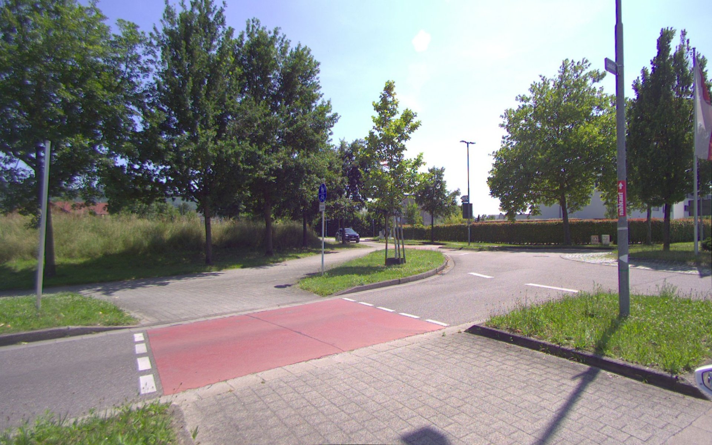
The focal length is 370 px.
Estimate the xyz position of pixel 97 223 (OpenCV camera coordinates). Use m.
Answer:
(-14.05, -0.10, 19.61)

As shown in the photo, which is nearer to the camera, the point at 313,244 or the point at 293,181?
the point at 293,181

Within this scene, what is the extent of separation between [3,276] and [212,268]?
7005 millimetres

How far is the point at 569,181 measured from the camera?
2983 cm

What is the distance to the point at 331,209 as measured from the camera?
27.8 m

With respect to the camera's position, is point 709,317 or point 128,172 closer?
point 709,317

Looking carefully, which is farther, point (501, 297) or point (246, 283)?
point (246, 283)

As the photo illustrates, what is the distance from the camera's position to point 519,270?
40.8ft

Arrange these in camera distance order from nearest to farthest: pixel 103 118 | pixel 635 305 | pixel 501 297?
pixel 635 305
pixel 501 297
pixel 103 118

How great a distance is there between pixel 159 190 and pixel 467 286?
13916mm

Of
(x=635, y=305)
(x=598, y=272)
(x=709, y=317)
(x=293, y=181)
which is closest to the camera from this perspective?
(x=709, y=317)

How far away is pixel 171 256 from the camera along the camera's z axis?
1892cm

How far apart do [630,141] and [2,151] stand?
26.1m

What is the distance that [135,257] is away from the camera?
1773cm

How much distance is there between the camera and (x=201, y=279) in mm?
12100

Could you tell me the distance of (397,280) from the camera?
11.1 meters

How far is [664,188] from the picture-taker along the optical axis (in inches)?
668

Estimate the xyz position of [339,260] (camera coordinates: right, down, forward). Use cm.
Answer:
(-81, 148, 1570)

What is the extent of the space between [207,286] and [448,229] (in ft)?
138

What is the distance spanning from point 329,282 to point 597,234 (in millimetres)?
38868

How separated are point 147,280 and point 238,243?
11.4 meters

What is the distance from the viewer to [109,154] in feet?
43.7

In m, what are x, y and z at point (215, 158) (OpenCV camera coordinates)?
(-6.00, -2.66, 15.28)
